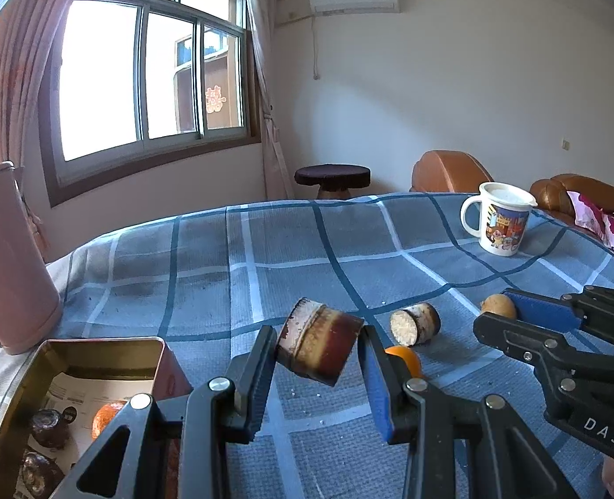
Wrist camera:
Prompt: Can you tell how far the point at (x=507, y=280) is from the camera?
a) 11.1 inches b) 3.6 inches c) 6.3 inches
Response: a

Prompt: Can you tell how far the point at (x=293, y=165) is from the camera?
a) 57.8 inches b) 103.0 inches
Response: b

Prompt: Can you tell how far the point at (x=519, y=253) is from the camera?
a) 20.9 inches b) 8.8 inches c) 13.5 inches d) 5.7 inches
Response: c

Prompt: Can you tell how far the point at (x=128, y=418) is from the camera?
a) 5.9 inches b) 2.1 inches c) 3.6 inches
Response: b

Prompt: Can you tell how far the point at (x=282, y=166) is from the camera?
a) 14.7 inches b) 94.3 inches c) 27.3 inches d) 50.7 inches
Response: b

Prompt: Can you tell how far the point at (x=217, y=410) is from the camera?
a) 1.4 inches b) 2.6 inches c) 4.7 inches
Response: b

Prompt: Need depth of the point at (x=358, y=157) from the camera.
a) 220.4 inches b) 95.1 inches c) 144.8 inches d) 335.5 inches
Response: b

